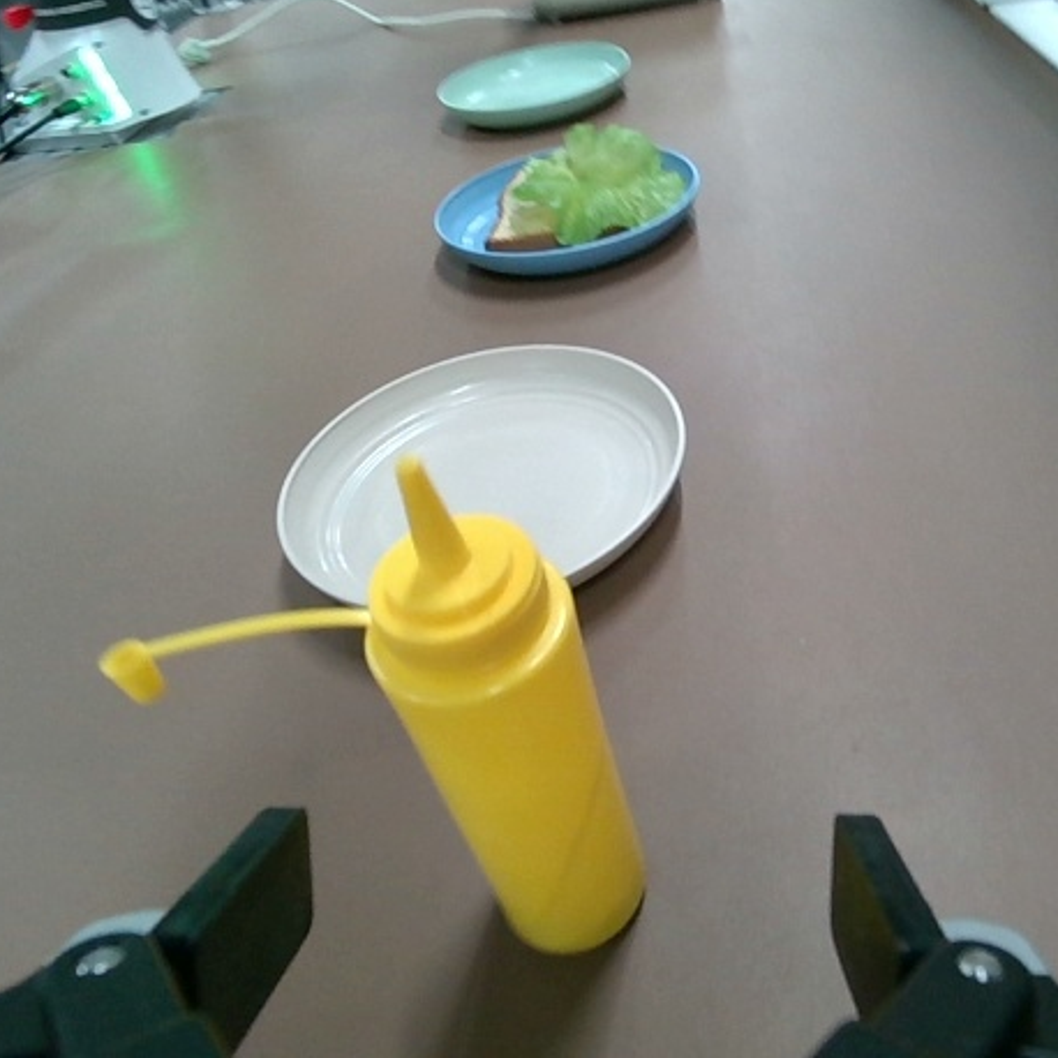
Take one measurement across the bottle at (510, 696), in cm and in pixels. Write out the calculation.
Physical span ≈ 4.3 cm
Edges: (416, 748), (584, 657)
Apparent span = sqrt((584 - 416)^2 + (748 - 657)^2) = 191 px
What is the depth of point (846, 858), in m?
0.14
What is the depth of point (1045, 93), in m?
0.75
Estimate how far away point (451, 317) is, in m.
0.59
